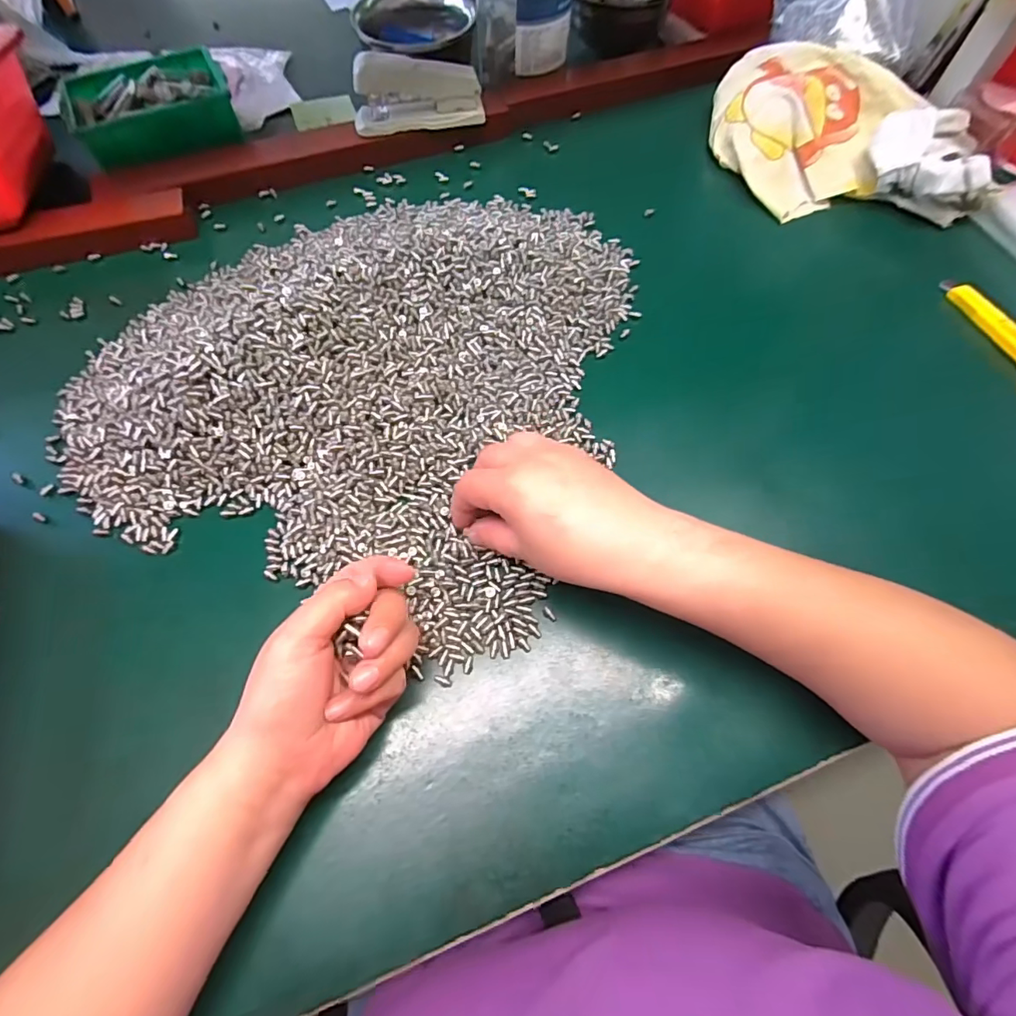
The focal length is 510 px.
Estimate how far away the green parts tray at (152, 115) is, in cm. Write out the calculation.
Edges: (68, 127), (229, 90)
Physical span ≈ 16.3 cm
Apparent span = √((229 - 68)² + (127 - 90)²) = 165 px
Depth = focal length · physical span / apparent span = 510 · 16.3 / 165 = 50.4 cm
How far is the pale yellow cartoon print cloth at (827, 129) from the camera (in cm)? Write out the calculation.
Edges: (716, 88), (875, 186)
Physical span ≈ 18.1 cm
Apparent span = √((875 - 716)² + (186 - 88)²) = 187 px
Depth = focal length · physical span / apparent span = 510 · 18.1 / 187 = 49.4 cm
